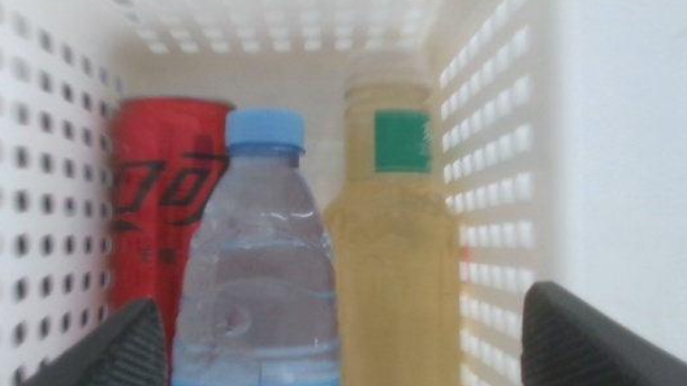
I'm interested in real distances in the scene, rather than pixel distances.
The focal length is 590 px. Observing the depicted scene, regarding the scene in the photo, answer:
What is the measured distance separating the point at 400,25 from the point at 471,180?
87 mm

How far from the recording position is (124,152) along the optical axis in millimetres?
266

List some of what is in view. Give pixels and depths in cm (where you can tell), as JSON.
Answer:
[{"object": "clear water bottle", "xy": [260, 274]}, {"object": "red can", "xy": [160, 222], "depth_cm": 25.7}, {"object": "dustbin", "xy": [30, 146], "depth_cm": 21.5}, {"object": "pale-yellow tea bottle", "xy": [397, 263]}]

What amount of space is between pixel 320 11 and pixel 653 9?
18.2 centimetres

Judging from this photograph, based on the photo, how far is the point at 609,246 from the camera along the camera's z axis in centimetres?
30.2

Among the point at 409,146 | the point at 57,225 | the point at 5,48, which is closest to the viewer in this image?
the point at 5,48

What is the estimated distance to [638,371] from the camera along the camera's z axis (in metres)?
0.08

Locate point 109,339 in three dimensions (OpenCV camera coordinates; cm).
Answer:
(-3.8, 2.4, 9.6)

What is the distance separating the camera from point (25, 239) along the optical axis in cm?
21.2

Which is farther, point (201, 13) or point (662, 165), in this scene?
point (662, 165)

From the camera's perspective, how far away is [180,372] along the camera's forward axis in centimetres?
20.9

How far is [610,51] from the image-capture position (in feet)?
1.03

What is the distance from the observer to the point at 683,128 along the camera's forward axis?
31.0 cm

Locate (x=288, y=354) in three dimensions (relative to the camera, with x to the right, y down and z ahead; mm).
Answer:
(-19, 56, 205)

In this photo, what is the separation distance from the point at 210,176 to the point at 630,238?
211 millimetres

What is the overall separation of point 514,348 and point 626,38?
176 millimetres

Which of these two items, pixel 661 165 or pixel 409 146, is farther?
pixel 661 165

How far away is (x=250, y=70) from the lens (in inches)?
12.13
